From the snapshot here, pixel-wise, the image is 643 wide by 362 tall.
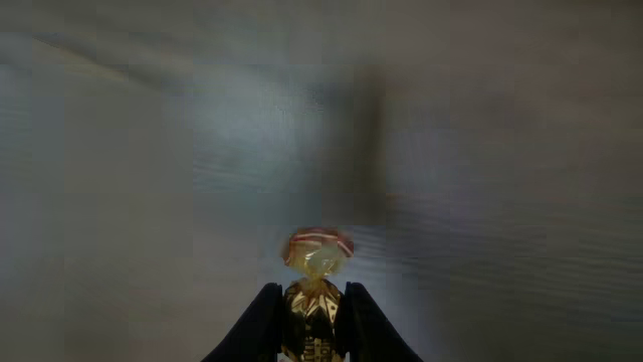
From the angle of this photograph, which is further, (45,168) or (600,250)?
(45,168)

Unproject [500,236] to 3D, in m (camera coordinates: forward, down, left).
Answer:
(0.171, 0.027, -0.095)

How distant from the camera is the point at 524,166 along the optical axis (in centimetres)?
16.5

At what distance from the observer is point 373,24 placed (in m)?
0.162

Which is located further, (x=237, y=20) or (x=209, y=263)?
(x=209, y=263)

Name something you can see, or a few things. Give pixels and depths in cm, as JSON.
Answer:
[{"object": "gold-wrapped candy", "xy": [316, 250], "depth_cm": 8.7}]

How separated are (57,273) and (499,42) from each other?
27.7 centimetres

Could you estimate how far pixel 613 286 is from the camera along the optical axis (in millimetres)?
170

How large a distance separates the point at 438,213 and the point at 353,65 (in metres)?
0.088

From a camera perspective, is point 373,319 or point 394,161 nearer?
point 373,319

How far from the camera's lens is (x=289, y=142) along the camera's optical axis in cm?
17.4

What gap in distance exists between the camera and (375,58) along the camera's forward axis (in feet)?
0.538

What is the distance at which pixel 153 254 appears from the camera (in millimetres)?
190

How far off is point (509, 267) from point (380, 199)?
7.8cm

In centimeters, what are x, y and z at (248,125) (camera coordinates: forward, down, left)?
(17.4, -3.1, 3.8)

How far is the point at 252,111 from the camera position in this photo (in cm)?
17.3

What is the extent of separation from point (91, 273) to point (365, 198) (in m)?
0.168

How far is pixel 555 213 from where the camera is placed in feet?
0.548
